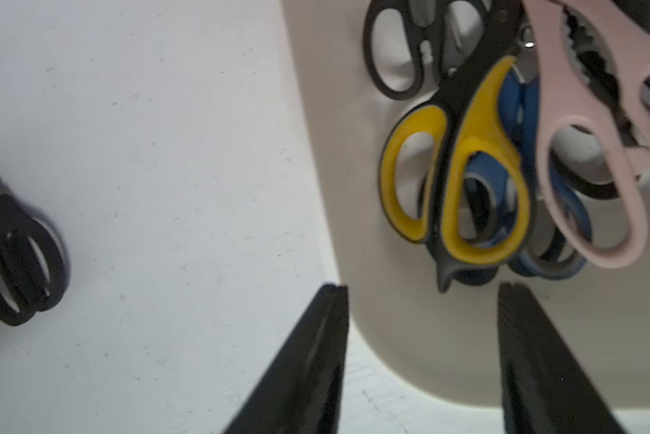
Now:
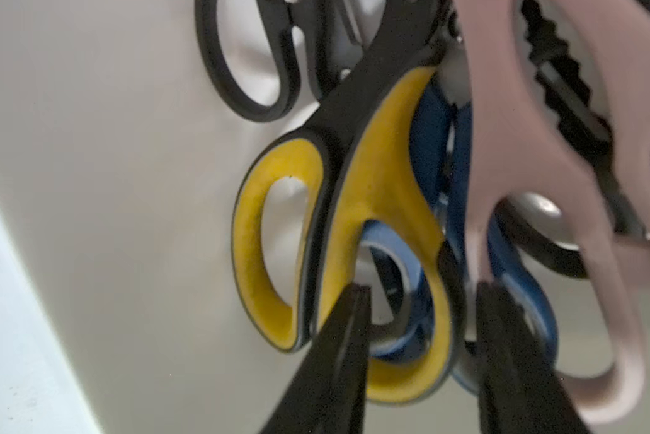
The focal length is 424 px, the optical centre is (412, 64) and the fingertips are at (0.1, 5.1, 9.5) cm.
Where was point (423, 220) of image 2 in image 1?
[515, 142]
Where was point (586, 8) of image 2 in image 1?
[600, 18]
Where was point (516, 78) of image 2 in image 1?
[566, 56]
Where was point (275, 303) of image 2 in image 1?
[405, 218]
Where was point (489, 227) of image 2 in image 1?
[553, 142]
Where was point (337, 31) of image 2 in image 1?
[448, 46]
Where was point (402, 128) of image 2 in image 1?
[495, 95]
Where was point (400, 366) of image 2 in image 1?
[486, 249]
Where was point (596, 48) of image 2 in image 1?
[606, 37]
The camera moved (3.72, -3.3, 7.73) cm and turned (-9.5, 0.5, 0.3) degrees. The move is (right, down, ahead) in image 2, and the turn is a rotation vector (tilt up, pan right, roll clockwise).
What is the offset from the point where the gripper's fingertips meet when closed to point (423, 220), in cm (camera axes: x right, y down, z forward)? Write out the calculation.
Same point in image 1: (515, 142)
Lens distortion: small
Without the rotation = (515, 142) rotated by (9.5, -0.5, -0.3) degrees = (510, 70)
Disparity in y = 70 − 220 = -150 px
Pixels from centre = 70 − 64 = 6 px
Depth = (focal length × move down − pixels from centre × move ahead) ÷ disparity = (424 × (-3.3) − 6 × 7.73) ÷ (-150) = (-1399.2 − 46.38) ÷ (-150) = -1445.58 ÷ (-150) = 9.6 cm
Right of the camera ≈ 0.3 cm
Down from the camera ≈ 3.3 cm
Offset = (right, down, depth) − fingertips = (0.3, 3.3, 9.6) − (0.1, 5.1, 9.5) = (0.2, -1.8, 0.1) cm
Would closing now pinch that exact spot? maybe
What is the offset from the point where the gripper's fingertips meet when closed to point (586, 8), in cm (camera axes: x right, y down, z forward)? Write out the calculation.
Same point in image 1: (600, 18)
Lens distortion: small
Without the rotation = (600, 18) rotated by (9.5, -0.5, -0.3) degrees = (601, -56)
Disparity in y = -56 − 8 = -64 px
Pixels from centre = -56 − 64 = -120 px
Depth = (focal length × move down − pixels from centre × move ahead) ÷ disparity = (424 × (-3.3) − (-120) × 7.73) ÷ (-64) = (-1399.2 − (-927.6)) ÷ (-64) = -471.6 ÷ (-64) = 7.4 cm
Right of the camera = (x − centre x) × depth ÷ focal length = (586 − 412) × 7.4 ÷ 424 = 3.0 cm
Down from the camera = (y − centre y) × depth ÷ focal length = (8 − 64) × 7.4 ÷ 424 = -1.0 cm
Offset = (right, down, depth) − fingertips = (3.0, -1.0, 7.4) − (0.1, 5.1, 9.5) = (2.9, -6.1, -2.1) cm
Would closing now pinch that exact spot? no
